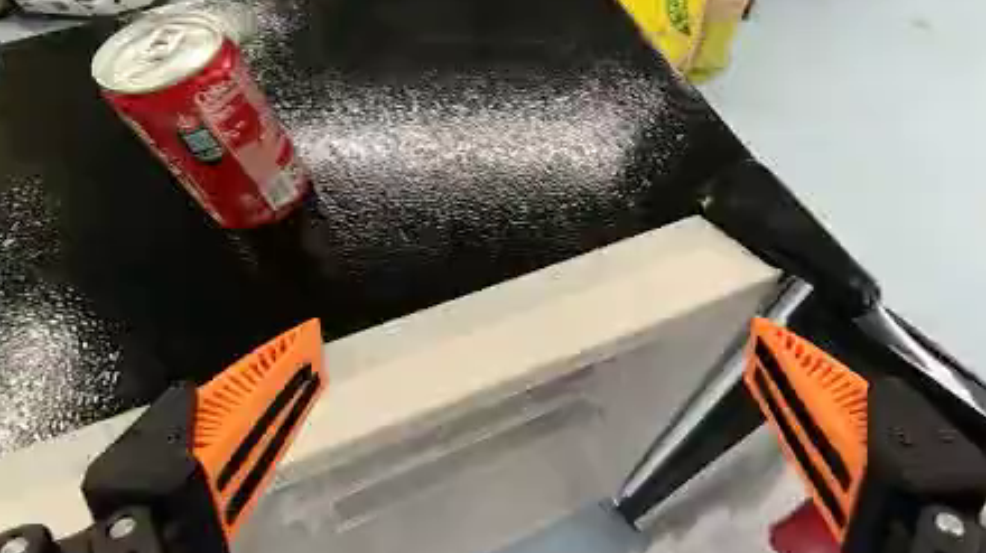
[request] To grasp the can, what opening width is needed?
[reply] 5.3 centimeters
[request] Checking: how far is the can from my camera right now?
[reply] 24.0 centimeters
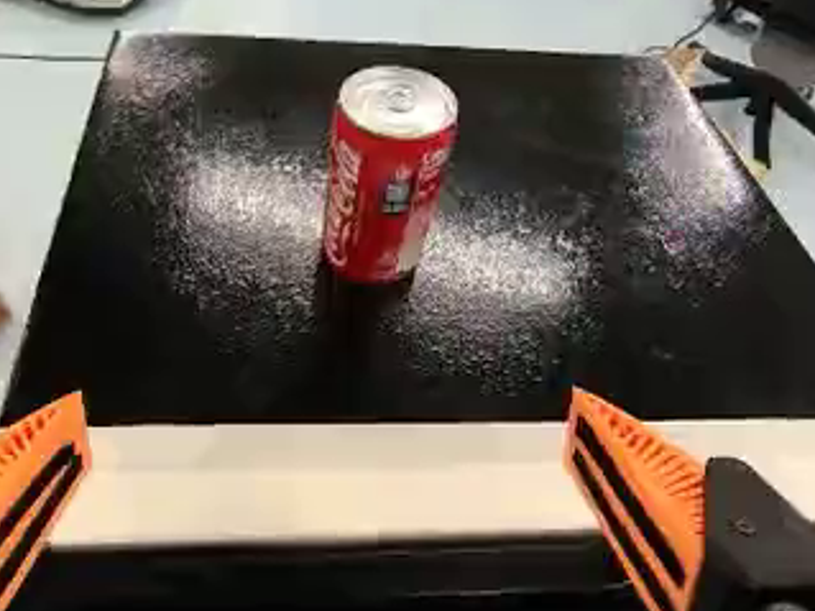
[request] To grasp the red drink can, what opening width is needed?
[reply] 5.3 centimeters
[request] Checking: how far is the fridge from my camera right now?
[reply] 32.6 centimeters
